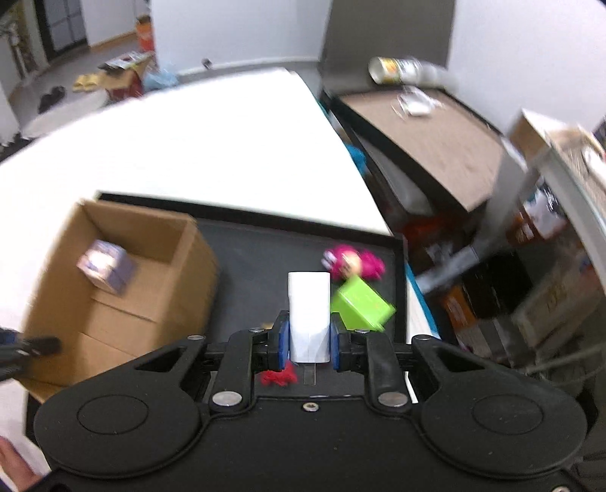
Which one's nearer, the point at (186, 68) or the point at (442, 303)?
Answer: the point at (442, 303)
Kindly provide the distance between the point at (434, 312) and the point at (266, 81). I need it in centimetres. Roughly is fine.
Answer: 69cm
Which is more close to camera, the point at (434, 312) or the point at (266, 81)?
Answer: the point at (266, 81)
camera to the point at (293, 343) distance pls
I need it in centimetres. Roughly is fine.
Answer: 12cm
